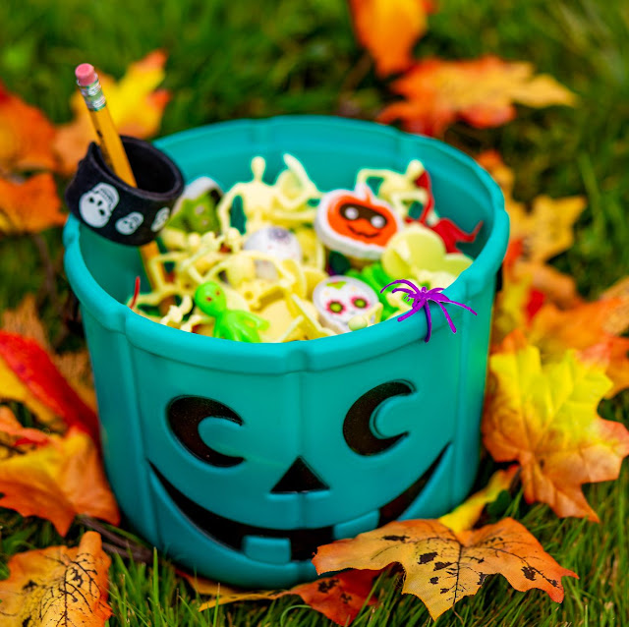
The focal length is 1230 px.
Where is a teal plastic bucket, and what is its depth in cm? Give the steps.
Pixel: (288, 403)
Endpoints: (166, 552), (453, 151)
Size in pixels = √((453 - 166)² + (552 - 151)²) = 493 px
Physical size ≈ 23.9 cm
Distance from the camera = focal length × physical size / size in pixels = 1230 × 23.9 / 493 = 59.6 cm
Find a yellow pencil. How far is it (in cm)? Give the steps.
Pixel: (108, 140)
Endpoints: (83, 63), (153, 287)
Size in pixels = √((153 - 83)² + (287 - 63)²) = 235 px
Physical size ≈ 11.3 cm
Distance from the camera = focal length × physical size / size in pixels = 1230 × 11.3 / 235 = 59.1 cm
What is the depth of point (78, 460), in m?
0.65
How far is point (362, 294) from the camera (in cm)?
63.0
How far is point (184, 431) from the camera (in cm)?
58.3
